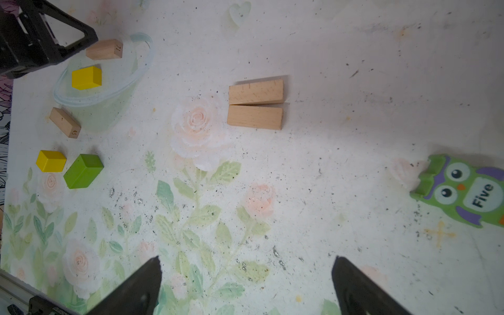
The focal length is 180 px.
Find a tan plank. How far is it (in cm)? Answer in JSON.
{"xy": [264, 92], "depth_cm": 22.9}
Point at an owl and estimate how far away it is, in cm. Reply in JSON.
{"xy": [441, 190], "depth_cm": 17.4}
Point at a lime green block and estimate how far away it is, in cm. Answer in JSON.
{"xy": [86, 167], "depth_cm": 31.1}
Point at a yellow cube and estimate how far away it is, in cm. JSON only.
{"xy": [51, 160], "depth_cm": 34.9}
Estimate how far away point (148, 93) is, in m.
0.307
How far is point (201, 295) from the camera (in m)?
0.273
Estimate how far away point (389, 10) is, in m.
0.203
